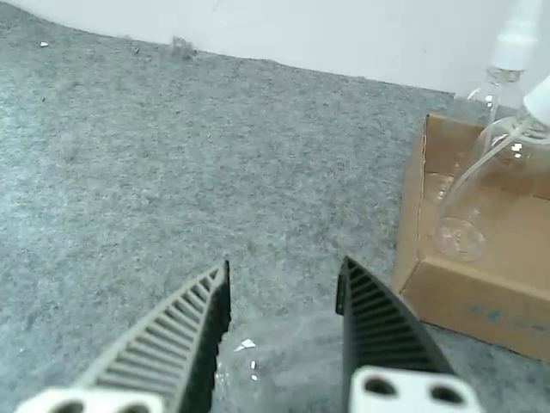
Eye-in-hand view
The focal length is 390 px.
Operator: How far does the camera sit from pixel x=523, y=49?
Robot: Roughly 22.2 cm.
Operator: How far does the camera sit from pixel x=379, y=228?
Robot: Roughly 28.9 cm.
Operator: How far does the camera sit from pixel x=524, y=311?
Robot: Roughly 19.5 cm.
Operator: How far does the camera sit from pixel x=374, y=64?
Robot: Roughly 43.7 cm.
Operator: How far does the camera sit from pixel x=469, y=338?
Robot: Roughly 23.1 cm.
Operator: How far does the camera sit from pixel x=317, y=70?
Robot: Roughly 45.1 cm.
